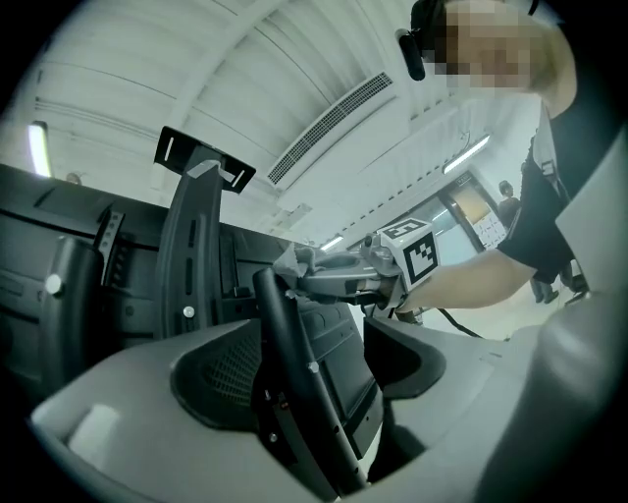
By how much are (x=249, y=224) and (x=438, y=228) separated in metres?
3.783

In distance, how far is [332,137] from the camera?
1.099 metres

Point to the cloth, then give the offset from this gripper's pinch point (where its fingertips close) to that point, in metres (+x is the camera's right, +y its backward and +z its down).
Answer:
(290,259), offset (-0.034, -0.059, -0.039)

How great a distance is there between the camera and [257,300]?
0.593 feet

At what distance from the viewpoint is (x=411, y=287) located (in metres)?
0.162

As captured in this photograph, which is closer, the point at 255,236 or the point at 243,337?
the point at 243,337

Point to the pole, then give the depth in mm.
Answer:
(294, 378), 135 mm

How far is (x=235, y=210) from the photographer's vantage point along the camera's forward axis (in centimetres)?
182.1

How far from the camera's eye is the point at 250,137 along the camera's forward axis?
3.657 ft

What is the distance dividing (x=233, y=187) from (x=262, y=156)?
1.235m

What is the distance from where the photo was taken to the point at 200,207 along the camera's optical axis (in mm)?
190

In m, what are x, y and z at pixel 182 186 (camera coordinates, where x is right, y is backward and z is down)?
(-0.206, -0.179, -0.097)

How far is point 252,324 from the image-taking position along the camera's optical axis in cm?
7.7

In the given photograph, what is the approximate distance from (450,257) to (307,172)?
3.322 metres

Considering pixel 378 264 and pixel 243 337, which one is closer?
pixel 243 337

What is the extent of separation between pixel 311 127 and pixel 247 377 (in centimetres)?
144.1

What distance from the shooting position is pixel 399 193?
287.5 cm

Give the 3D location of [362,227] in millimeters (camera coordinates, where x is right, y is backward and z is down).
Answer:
(1199, -3493, -495)

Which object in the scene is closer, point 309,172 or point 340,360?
point 340,360
